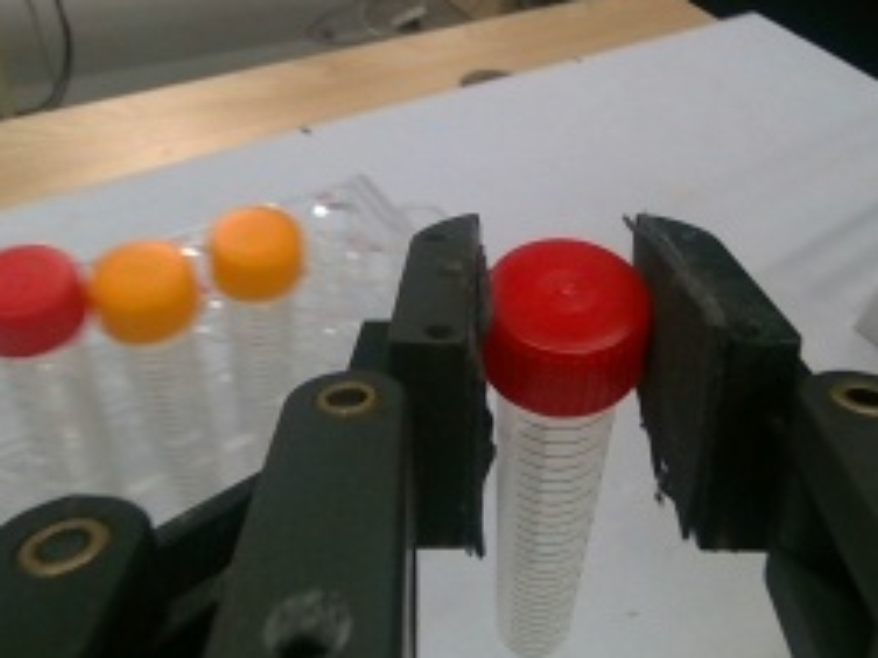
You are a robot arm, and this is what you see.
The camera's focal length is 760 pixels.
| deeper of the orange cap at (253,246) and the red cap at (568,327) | the orange cap |
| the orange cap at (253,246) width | 1.9 centimeters |
